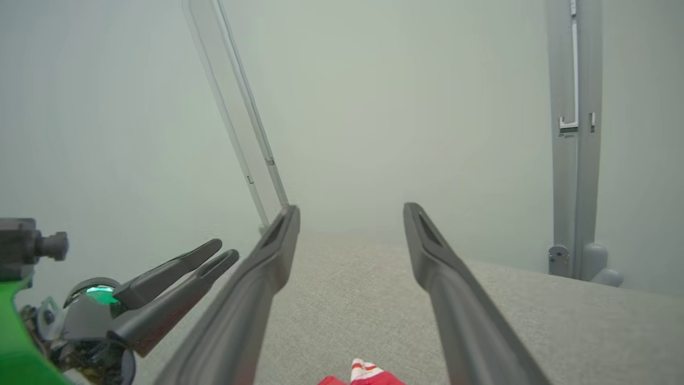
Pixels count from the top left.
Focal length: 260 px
<question>distance camera the point at 282,165
Answer in mm.</question>
<answer>1117mm.</answer>
<question>Relative to the point at 521,276, how far back does the point at 310,49 sit in mm?</question>
<answer>459mm.</answer>
<question>What's the depth to the point at 573,139 in mm?</question>
<answer>467mm.</answer>
<question>From the camera, how far is the point at 628,181 in mm?</question>
<answer>437mm.</answer>
<question>Estimate the distance that separates the point at 573,139 and the point at 76,136. Answer in mm.</question>
<answer>1097mm.</answer>
